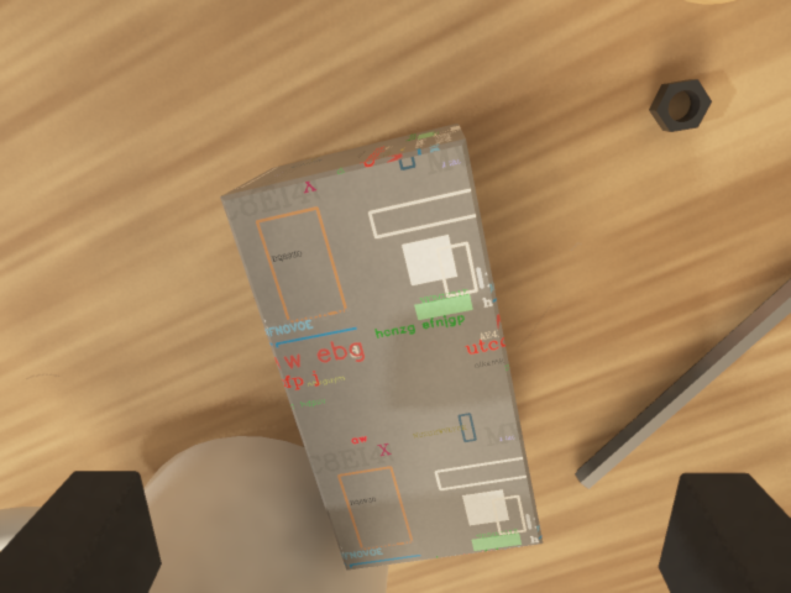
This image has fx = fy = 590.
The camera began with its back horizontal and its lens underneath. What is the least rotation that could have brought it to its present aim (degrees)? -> About 21°.
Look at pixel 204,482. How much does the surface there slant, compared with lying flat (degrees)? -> About 90°.
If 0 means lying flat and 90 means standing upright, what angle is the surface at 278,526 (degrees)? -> About 90°.
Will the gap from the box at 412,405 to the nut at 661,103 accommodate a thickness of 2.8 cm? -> Yes.
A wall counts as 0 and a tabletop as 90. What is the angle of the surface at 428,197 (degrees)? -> About 90°.
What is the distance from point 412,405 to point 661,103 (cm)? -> About 8.0 cm.
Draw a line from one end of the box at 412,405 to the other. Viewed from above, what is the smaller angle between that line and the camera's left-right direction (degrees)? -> About 77°.
